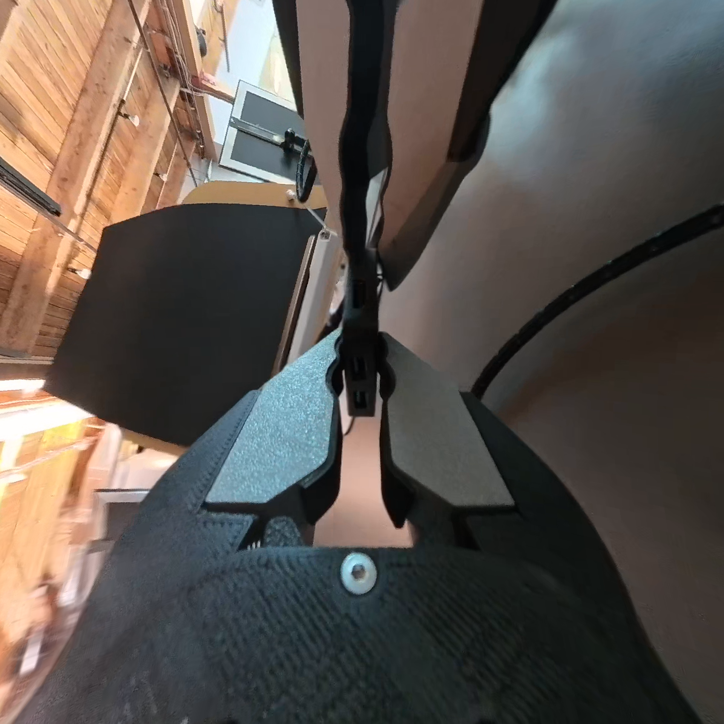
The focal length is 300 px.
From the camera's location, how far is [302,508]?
0.07 meters

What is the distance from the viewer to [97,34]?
11.104 feet

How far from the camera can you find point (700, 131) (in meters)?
0.10

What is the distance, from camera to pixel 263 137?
0.80 meters

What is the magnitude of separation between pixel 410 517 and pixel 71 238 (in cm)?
482.2

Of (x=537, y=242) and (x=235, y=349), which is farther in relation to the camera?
(x=235, y=349)

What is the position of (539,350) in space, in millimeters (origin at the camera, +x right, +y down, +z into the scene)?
(83, -5, 141)

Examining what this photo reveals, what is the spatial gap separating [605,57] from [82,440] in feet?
18.91

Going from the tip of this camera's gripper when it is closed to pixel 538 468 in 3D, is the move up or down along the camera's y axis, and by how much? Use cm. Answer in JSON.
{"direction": "down", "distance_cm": 4.1}

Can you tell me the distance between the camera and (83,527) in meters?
4.40

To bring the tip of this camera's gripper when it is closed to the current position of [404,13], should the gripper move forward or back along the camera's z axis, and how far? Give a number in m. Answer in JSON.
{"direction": "back", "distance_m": 0.072}

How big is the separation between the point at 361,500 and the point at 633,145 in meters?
0.30

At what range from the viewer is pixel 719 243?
0.09 metres

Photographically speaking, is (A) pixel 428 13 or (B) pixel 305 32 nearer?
(A) pixel 428 13

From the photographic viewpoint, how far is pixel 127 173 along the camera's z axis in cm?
450.0

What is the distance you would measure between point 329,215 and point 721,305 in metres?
0.32

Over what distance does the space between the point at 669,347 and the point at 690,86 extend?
0.319ft

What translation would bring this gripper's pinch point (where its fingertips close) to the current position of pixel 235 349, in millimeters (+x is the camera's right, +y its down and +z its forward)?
(-137, 2, 178)

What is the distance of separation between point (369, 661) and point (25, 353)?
469.3cm

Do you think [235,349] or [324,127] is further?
[235,349]

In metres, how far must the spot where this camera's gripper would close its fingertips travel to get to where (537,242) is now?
0.10

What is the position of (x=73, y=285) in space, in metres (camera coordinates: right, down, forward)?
(-3.817, -1.011, 4.022)

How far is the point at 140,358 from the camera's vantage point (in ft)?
1.21

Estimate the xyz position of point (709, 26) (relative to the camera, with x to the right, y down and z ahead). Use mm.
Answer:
(123, -119, 108)

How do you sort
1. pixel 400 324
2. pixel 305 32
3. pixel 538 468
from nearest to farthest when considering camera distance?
1. pixel 538 468
2. pixel 305 32
3. pixel 400 324

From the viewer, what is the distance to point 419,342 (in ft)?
0.85

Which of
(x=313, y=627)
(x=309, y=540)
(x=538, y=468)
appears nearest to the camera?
(x=313, y=627)
